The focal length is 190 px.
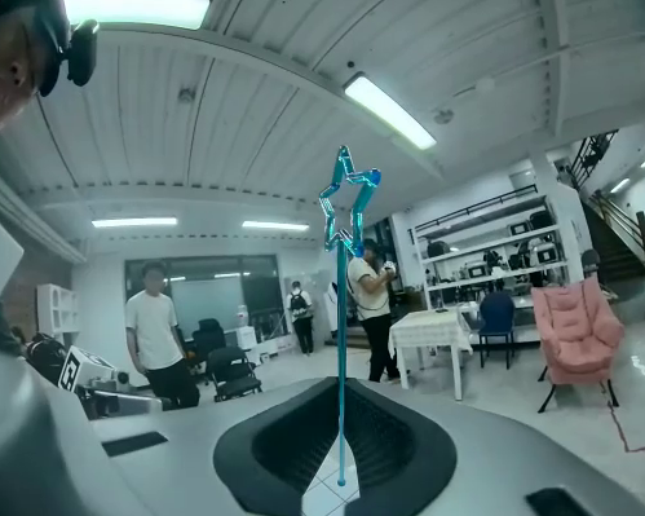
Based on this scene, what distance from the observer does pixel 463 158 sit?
8.305 ft

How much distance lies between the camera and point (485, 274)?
2110 millimetres

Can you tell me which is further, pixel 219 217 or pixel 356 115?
pixel 219 217

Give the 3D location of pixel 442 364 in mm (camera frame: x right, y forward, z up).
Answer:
(1514, 1974, -1331)

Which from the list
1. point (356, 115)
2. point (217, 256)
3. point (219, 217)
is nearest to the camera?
point (356, 115)

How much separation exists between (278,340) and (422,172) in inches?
181.16

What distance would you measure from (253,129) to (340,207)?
7.773ft

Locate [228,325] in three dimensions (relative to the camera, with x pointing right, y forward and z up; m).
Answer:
(-2.214, 4.202, -1.498)

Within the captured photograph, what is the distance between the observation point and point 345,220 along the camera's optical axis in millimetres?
4321

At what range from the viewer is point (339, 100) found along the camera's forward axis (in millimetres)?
1409

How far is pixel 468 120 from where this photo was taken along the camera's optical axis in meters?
1.81

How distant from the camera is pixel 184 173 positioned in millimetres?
2194

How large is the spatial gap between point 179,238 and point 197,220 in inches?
40.44

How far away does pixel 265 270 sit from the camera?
16.779 ft

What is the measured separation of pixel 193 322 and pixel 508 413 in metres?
5.18

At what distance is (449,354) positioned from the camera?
2168mm

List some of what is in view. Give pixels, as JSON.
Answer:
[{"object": "stick", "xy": [340, 336]}]

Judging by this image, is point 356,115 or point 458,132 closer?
point 356,115
